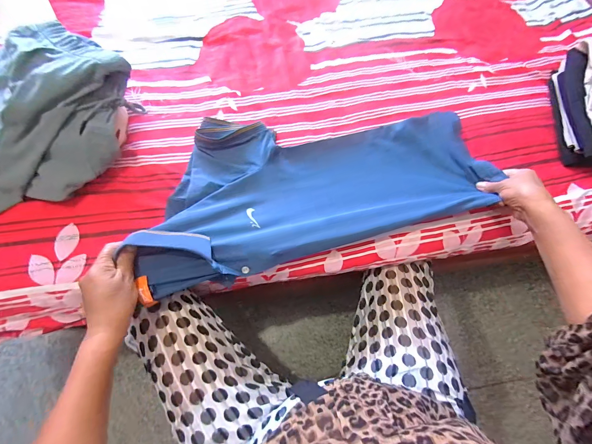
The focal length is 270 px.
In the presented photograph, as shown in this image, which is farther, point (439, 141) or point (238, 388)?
point (439, 141)

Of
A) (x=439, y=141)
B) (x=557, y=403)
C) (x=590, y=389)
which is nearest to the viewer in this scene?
(x=590, y=389)

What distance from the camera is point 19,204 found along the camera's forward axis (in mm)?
475

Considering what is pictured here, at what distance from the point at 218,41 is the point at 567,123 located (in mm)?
794

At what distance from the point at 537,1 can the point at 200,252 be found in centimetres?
109.1

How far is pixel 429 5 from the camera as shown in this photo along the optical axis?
734 mm

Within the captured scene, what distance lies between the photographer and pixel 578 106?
0.551 meters

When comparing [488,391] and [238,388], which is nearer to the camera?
[238,388]

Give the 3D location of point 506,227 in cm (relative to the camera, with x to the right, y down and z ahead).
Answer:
(40.1, 1.0, 51.2)

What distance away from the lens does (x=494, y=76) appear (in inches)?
24.64

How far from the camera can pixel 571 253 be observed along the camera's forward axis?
1.201 ft

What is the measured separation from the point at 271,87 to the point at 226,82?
100 millimetres

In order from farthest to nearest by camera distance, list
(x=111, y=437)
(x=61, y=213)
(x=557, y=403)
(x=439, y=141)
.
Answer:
1. (x=111, y=437)
2. (x=439, y=141)
3. (x=61, y=213)
4. (x=557, y=403)

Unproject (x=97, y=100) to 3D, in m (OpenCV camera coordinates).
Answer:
(-0.340, -0.208, 0.462)

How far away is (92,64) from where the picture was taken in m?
0.439

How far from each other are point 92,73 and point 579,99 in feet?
3.034

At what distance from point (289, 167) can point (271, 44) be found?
0.358 m

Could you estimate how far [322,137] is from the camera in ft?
1.823

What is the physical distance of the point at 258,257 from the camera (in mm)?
429

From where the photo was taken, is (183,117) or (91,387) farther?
(183,117)

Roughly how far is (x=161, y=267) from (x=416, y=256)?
1.484ft

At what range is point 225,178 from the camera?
0.492 meters

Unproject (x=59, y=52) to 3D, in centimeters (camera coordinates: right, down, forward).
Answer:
(-41.2, -29.7, 47.0)
